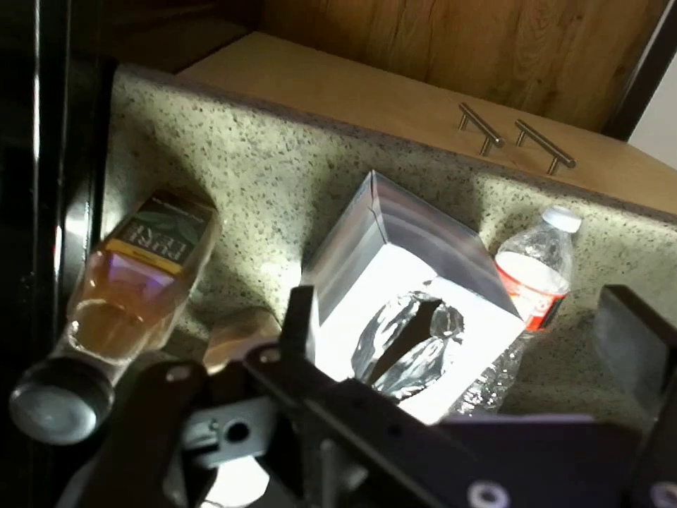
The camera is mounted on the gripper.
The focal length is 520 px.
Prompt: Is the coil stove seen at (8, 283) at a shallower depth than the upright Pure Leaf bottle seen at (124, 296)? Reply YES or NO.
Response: NO

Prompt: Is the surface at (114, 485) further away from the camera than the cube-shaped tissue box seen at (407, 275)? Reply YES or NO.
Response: NO

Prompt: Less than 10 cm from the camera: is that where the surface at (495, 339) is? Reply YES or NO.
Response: NO

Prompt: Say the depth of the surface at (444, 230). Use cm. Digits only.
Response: 37.7

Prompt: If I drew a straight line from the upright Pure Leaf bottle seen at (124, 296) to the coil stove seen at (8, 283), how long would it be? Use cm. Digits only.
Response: 15.9

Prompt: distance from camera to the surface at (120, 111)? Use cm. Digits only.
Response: 38.7

